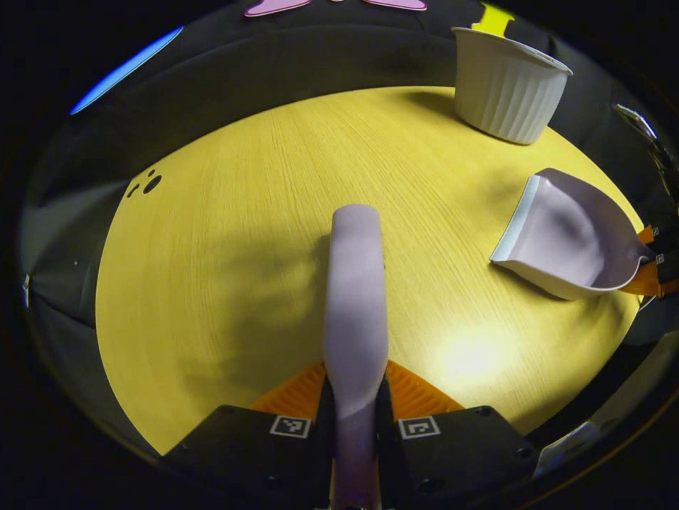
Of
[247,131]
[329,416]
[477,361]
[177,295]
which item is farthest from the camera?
[247,131]

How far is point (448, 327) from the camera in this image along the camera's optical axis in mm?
162

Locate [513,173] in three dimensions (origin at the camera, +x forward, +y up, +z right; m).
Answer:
(0.237, 0.138, 0.251)

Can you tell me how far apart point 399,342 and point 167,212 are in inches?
14.73

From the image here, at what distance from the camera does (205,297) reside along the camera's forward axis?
20.2 centimetres

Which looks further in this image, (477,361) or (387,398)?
(477,361)

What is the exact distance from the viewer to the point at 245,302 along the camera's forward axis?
0.20 metres

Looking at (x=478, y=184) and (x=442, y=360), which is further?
(x=478, y=184)

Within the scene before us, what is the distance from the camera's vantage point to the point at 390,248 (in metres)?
0.20

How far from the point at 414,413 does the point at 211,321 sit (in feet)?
0.65

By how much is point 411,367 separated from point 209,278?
0.22 m

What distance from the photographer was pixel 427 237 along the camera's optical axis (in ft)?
0.68

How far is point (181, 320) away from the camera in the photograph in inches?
7.57

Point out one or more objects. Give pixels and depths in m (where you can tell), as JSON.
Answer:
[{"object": "desktop", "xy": [240, 234], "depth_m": 0.236}, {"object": "garbage bin", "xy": [508, 85]}, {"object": "small broom", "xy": [356, 297]}, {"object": "dustpan", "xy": [569, 244]}]

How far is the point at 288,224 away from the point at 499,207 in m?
0.24

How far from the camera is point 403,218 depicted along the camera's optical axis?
220mm

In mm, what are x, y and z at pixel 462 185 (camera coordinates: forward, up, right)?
(234, 98, 149)

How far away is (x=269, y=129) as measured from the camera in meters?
0.34
